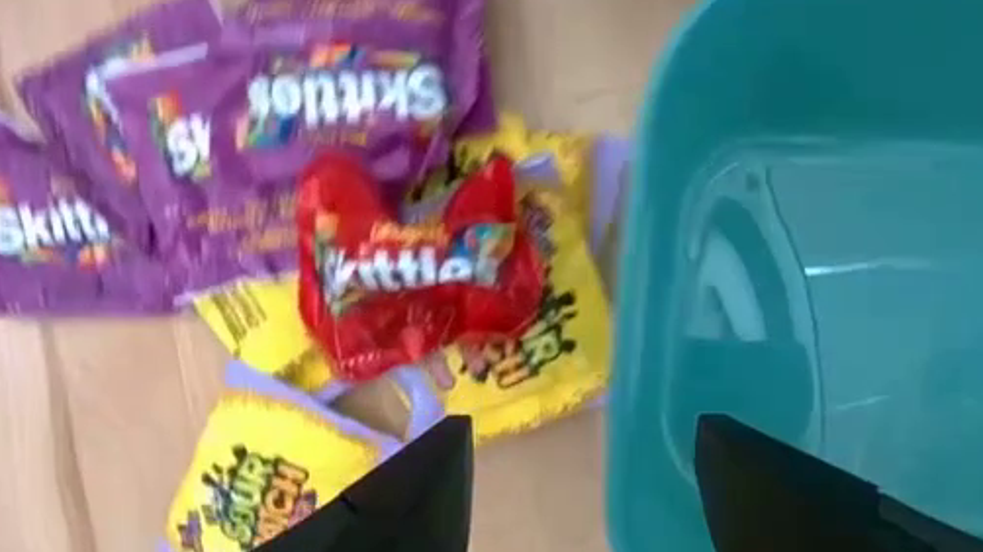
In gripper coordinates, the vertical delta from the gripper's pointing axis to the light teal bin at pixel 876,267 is 0.3 inches up.
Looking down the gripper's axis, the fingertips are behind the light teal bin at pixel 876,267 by 3.4 inches.
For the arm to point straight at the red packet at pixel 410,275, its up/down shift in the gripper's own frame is 0.5 inches up.
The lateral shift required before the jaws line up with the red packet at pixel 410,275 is 1.5 inches left.
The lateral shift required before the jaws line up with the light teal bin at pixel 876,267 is 3.7 inches right.
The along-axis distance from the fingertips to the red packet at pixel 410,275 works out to 2.4 inches.
